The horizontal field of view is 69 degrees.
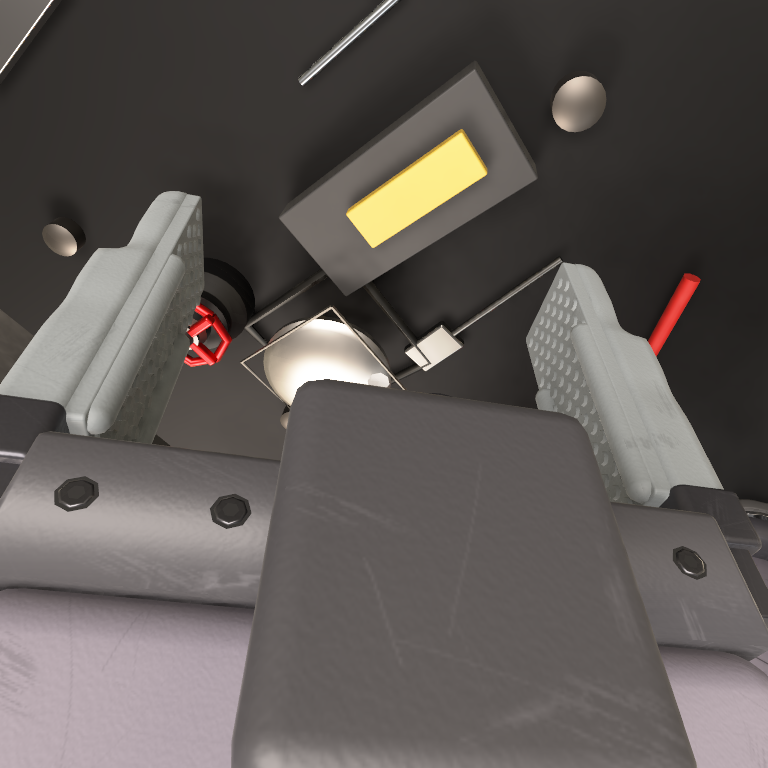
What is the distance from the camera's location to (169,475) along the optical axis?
7.0cm

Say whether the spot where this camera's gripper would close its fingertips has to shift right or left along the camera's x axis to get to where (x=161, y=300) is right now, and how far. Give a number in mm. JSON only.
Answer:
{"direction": "left", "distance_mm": 42}

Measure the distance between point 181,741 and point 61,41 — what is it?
23.33 inches

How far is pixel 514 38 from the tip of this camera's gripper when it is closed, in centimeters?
37.6

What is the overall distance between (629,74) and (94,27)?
43.5cm

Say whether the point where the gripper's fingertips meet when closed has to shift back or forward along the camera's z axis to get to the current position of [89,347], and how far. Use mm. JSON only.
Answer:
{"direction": "back", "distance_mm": 60}

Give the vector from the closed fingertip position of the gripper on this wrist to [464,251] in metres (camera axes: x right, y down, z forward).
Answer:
(0.080, -0.099, 0.393)

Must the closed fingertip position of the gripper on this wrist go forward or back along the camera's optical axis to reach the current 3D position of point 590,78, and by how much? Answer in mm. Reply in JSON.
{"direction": "forward", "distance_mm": 267}

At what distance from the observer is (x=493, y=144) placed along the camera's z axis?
45.1 cm

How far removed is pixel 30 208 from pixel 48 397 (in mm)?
618

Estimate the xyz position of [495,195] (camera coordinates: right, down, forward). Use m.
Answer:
(0.094, -0.160, 0.477)

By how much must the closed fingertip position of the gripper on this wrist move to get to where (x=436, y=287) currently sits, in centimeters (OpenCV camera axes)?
(5.5, -6.9, 42.3)

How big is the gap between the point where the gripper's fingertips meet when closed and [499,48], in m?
0.375

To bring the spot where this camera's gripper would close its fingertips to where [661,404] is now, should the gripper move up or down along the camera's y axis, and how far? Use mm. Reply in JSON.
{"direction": "down", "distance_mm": 34}

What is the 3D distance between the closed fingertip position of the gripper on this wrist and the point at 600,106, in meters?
0.372

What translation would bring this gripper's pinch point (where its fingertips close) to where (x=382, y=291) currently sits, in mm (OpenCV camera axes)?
(0, -67, 435)

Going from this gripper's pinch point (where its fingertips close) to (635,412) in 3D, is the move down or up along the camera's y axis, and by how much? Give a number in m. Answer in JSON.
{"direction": "down", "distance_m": 0.036}

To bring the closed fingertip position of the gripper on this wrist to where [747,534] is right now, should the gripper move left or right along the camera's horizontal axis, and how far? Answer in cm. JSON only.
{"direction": "right", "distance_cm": 6.1}

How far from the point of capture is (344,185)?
1.605ft

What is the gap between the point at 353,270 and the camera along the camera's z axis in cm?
54.1
